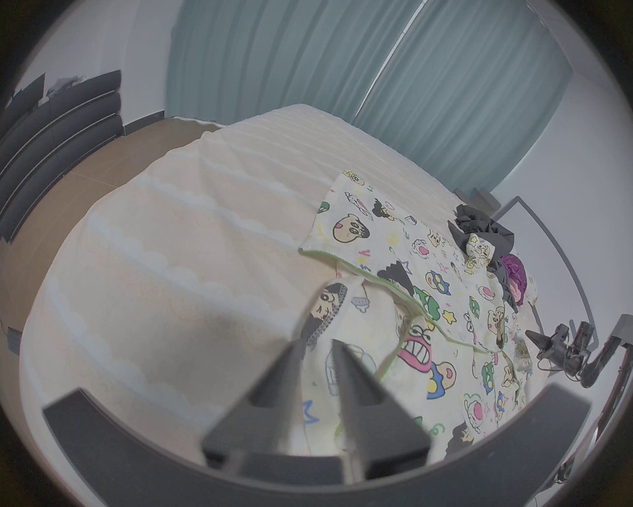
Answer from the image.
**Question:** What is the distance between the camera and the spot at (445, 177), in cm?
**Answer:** 131.0 centimeters

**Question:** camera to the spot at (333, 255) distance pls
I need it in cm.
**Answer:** 15.7 centimeters

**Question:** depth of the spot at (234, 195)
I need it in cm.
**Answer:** 17.4 centimeters

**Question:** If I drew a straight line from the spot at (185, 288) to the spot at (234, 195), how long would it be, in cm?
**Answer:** 11.5 centimeters

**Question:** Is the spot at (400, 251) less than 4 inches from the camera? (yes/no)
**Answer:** no

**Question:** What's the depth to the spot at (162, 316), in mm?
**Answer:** 84 millimeters

